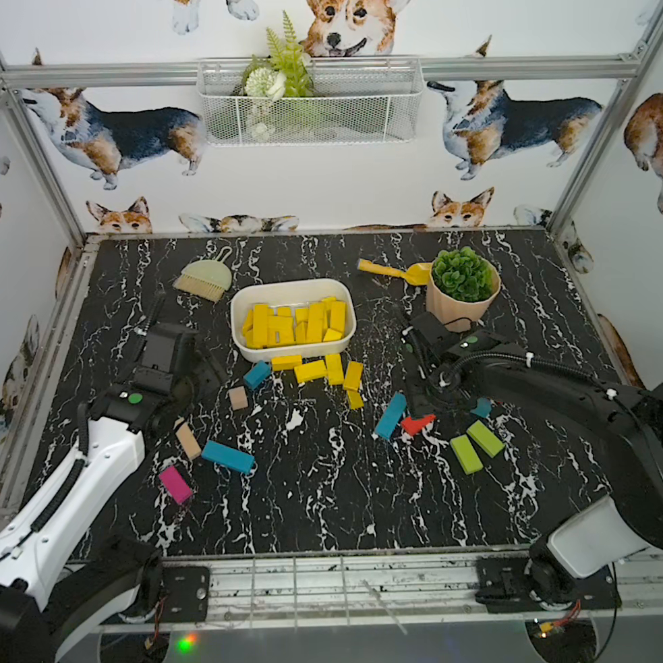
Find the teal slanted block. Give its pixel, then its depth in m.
(391, 413), 0.938 m
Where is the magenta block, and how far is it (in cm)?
(170, 478), 86.2 cm
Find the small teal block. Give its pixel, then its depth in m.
(258, 373), 0.976 m
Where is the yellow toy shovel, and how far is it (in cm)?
(417, 275), 115.8 cm
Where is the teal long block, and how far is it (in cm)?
(232, 458), 87.9 cm
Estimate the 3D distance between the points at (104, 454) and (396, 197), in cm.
90.9
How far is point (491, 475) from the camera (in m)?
0.868
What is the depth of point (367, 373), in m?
0.998
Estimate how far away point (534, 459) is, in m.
0.885
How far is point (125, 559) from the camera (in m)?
0.644
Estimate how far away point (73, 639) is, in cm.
52.2
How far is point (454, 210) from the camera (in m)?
1.247
